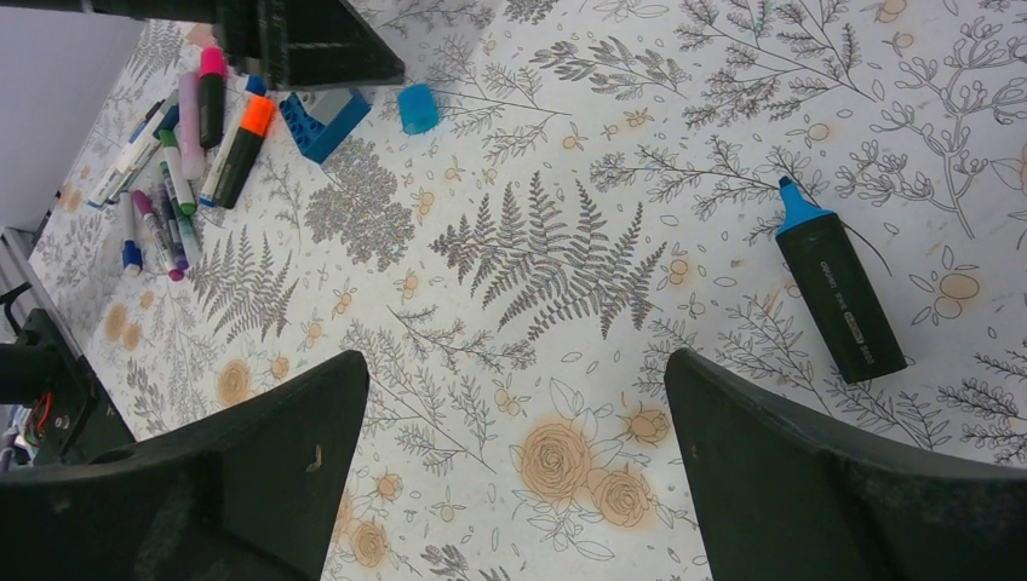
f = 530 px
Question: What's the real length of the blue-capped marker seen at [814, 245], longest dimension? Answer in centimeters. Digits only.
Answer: 9.9

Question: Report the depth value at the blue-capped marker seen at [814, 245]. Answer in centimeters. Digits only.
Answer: 23.3

